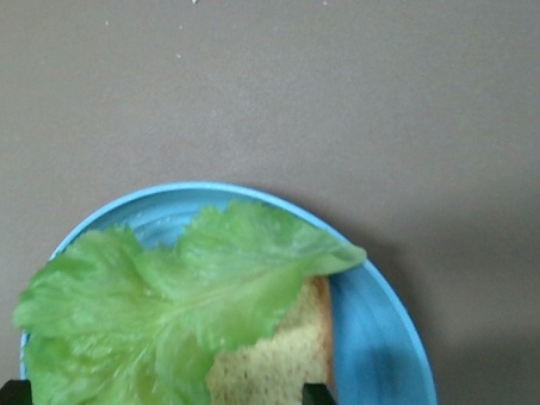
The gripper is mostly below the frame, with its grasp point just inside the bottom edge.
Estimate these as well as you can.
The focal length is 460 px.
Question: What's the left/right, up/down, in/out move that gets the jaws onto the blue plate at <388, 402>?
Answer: Travel 9.0 centimeters right, 1.8 centimeters down and 2.8 centimeters forward.

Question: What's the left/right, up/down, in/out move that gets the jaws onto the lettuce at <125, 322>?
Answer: Travel 2.3 centimeters left, 1.2 centimeters up and 4.4 centimeters forward.

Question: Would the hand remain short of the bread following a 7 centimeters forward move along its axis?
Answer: No.

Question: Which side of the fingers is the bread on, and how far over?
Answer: That's 3.5 centimeters right.

